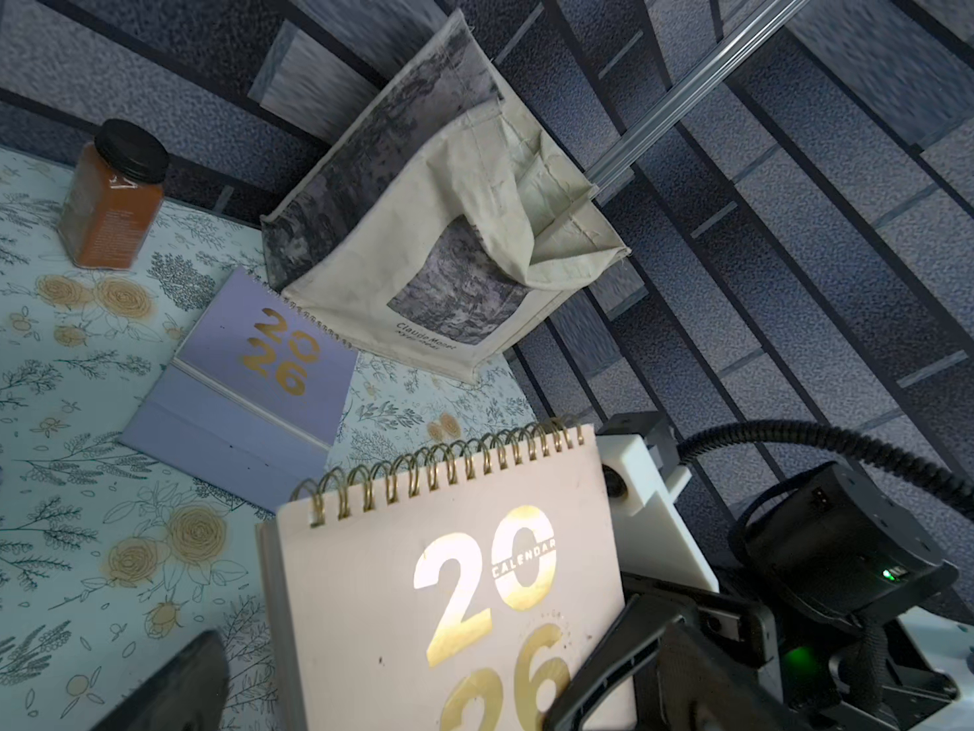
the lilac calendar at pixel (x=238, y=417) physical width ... 15.2 centimetres.
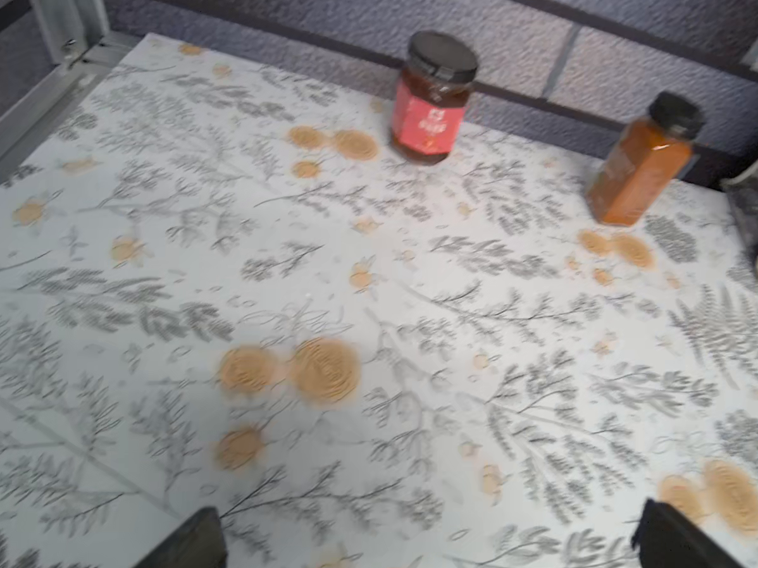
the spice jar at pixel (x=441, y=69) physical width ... 5.5 centimetres.
